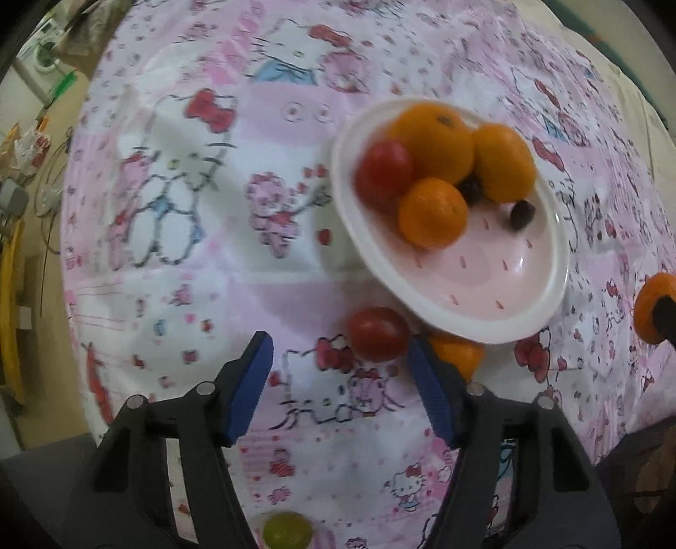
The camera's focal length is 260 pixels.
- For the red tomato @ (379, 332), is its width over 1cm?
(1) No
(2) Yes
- 2
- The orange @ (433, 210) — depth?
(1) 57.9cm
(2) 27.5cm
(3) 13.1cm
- 3
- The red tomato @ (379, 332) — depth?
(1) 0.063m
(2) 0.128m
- 2
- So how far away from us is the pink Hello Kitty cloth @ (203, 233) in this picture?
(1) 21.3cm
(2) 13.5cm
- 2
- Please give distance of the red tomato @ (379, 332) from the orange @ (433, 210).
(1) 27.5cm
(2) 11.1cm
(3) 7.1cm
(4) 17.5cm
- 3
